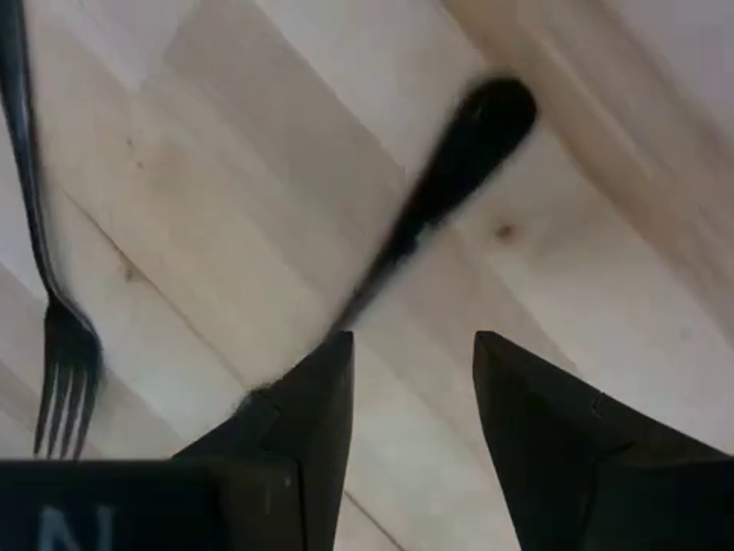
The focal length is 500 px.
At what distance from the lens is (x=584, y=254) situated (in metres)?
0.12

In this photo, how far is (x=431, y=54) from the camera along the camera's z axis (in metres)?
0.12

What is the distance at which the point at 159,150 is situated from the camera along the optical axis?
0.15 metres

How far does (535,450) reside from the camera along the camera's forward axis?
0.256ft

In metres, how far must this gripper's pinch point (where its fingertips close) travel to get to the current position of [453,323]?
0.04

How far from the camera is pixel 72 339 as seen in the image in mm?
188

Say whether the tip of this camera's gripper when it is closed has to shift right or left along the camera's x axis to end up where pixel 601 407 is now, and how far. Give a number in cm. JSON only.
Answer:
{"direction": "right", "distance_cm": 2.1}

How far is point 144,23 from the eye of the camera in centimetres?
13.5

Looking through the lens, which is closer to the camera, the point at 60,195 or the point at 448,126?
the point at 448,126

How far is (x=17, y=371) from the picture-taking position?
0.691 ft

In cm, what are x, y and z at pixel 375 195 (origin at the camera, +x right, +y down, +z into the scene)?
(0.2, -2.2, 13.4)

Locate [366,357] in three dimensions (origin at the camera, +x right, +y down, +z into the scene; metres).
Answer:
(0.000, 0.026, 0.156)

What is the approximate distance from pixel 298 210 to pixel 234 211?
2.1cm

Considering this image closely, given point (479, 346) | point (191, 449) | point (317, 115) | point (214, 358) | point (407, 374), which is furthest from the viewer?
point (214, 358)

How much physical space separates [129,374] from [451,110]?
0.15m

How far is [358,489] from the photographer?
0.592 ft

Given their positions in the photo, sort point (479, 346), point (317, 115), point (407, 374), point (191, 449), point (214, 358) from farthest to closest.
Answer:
point (214, 358), point (407, 374), point (317, 115), point (479, 346), point (191, 449)

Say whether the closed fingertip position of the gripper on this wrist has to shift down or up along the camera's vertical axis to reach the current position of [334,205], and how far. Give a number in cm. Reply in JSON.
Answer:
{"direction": "up", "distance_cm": 3.7}

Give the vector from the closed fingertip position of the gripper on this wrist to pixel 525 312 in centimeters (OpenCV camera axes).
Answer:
(3.0, -0.8, 2.5)

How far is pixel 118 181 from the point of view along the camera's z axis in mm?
158

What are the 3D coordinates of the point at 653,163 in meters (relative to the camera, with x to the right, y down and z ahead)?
(0.065, -0.026, 0.110)

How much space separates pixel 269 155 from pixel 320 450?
95 millimetres

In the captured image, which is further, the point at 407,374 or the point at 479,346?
the point at 407,374

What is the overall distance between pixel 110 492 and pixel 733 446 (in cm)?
15.5

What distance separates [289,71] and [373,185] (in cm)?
3.6

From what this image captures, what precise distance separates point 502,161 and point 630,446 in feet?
0.25
